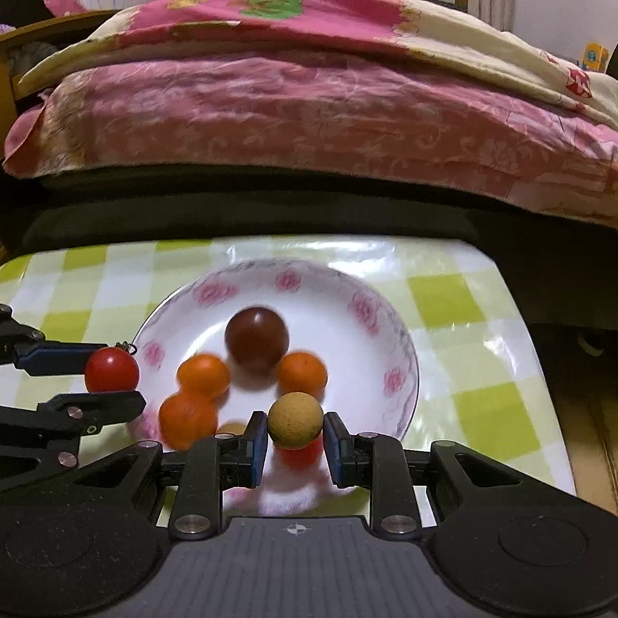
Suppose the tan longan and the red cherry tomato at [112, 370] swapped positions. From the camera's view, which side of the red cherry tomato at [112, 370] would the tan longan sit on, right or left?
left
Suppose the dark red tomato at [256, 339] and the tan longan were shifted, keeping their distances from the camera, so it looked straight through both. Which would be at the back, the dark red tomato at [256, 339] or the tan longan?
the dark red tomato
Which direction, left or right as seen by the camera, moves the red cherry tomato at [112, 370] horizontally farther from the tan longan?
left
